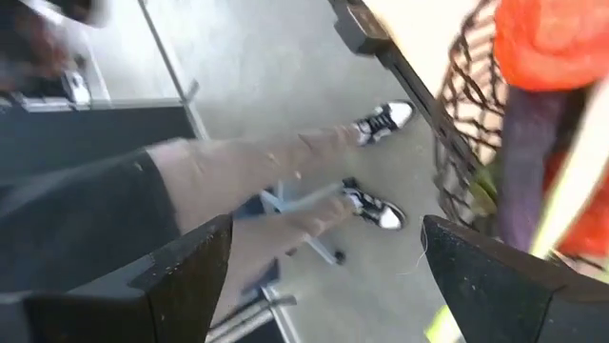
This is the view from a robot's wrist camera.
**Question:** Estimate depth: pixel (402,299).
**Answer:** 131.5cm or so.

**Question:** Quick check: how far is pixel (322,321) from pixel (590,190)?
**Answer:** About 172.1cm, straight-line.

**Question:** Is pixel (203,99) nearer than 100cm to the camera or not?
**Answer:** Nope.

